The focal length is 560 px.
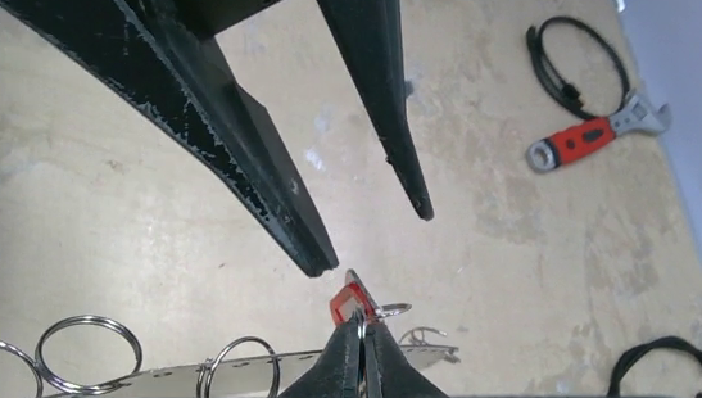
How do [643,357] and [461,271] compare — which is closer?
[461,271]

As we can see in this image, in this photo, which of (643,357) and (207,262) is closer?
(207,262)

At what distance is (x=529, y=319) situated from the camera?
0.50 metres

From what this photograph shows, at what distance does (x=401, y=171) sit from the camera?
0.14 meters

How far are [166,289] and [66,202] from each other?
0.09 metres

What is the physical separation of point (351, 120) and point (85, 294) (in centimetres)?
26.4

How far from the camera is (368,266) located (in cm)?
46.2

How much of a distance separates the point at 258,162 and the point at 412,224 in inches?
14.72

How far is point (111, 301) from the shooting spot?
1.251 ft

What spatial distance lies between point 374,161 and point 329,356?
0.40m

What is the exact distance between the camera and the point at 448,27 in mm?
617

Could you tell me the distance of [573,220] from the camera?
1.865ft

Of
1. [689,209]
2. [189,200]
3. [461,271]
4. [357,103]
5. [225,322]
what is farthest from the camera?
[689,209]

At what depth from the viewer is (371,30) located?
11.6 cm

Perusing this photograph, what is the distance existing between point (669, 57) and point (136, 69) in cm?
76.9

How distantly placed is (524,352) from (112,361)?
33.2 centimetres

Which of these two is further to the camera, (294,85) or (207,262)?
(294,85)

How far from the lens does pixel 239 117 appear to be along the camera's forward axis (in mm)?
135

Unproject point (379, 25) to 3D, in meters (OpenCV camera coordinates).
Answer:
(0.006, -0.036, 0.115)

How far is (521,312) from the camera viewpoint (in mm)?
499

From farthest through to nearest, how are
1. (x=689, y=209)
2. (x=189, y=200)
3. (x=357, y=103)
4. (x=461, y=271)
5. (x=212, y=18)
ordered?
(x=689, y=209) → (x=357, y=103) → (x=461, y=271) → (x=189, y=200) → (x=212, y=18)

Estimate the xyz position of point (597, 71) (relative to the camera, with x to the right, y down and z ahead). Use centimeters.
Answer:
(30.9, -16.0, 68.9)

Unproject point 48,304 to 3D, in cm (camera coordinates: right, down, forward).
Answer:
(-19.8, 6.9, 36.7)
